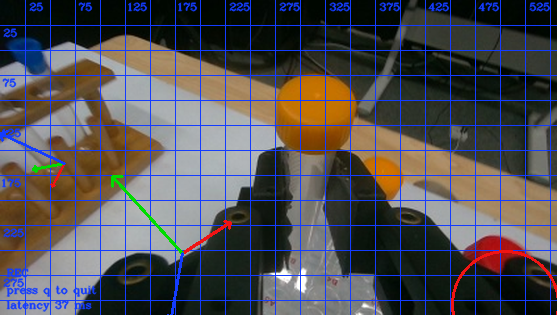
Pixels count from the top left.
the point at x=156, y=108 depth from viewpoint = 34.3 cm.
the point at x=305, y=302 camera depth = 13.4 cm.
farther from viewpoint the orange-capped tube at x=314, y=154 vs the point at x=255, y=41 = The point at x=255, y=41.
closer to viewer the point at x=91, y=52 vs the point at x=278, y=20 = The point at x=91, y=52.
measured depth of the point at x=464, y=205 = 30.0 cm.
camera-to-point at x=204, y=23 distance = 141.2 cm.
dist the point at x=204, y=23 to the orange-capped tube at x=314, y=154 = 154.9 cm.
